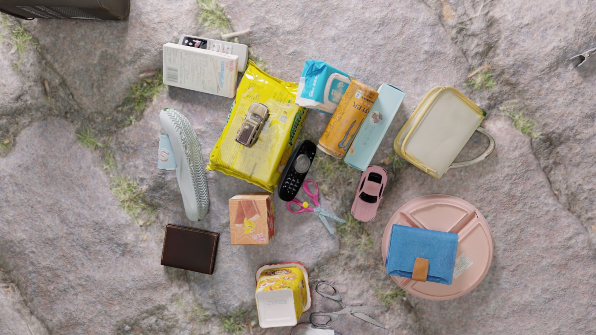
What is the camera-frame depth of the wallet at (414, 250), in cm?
86.1
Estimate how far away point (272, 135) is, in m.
0.850
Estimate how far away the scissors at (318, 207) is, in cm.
91.3
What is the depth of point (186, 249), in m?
0.940
